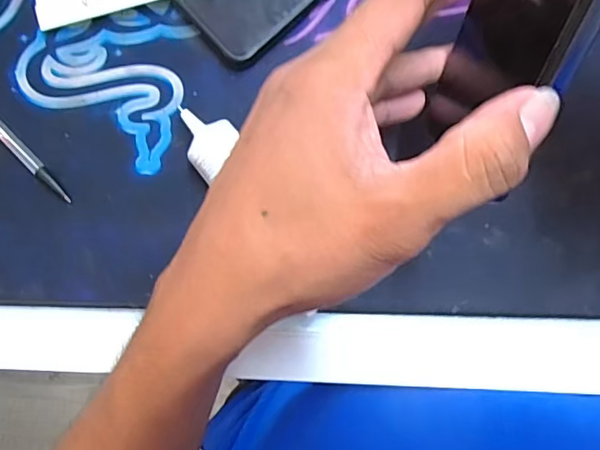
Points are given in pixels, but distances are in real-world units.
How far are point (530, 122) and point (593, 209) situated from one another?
0.159 meters

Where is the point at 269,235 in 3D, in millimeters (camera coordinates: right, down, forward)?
(-11, 4, 177)

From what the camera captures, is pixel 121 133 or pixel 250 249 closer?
pixel 250 249

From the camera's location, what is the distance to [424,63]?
247 millimetres

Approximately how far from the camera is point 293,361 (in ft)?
0.962

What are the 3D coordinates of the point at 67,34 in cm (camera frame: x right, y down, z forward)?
(-14.5, -11.9, 30.6)

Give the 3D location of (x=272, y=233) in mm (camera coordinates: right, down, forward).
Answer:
(-10, 3, 177)

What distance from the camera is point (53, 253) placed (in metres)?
0.290

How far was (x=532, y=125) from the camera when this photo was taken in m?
0.171

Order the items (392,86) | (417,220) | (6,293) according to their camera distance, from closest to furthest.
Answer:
(417,220) → (392,86) → (6,293)

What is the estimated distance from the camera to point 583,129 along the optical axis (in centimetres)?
30.3

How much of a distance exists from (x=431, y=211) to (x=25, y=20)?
28.3 centimetres

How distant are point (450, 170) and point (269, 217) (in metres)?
0.058

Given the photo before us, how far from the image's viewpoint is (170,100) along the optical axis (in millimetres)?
304

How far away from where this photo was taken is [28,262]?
289mm

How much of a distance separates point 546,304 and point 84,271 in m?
0.260

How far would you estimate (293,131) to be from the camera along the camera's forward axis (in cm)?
17.8

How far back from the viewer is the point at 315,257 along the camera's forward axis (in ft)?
0.570

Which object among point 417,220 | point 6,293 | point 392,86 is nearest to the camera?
point 417,220

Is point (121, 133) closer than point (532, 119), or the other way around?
point (532, 119)

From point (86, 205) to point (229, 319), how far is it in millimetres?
161

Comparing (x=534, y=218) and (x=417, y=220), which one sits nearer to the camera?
(x=417, y=220)

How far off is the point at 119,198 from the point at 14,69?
0.107 m
